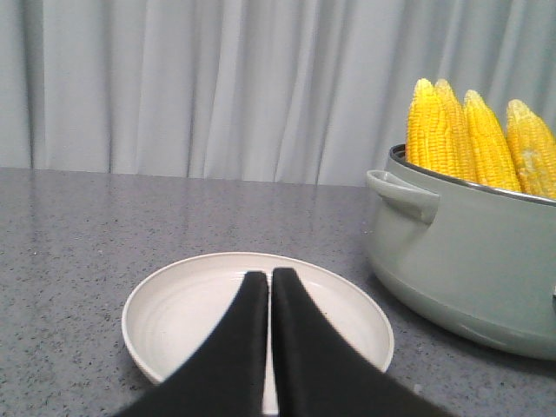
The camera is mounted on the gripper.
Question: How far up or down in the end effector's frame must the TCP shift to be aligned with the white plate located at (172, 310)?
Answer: down 14.1 centimeters

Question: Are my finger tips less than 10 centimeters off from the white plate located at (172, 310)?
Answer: no

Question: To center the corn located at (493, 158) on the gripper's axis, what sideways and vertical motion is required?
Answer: right 24.3 centimeters, down 6.5 centimeters

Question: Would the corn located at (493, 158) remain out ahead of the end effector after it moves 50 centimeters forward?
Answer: no

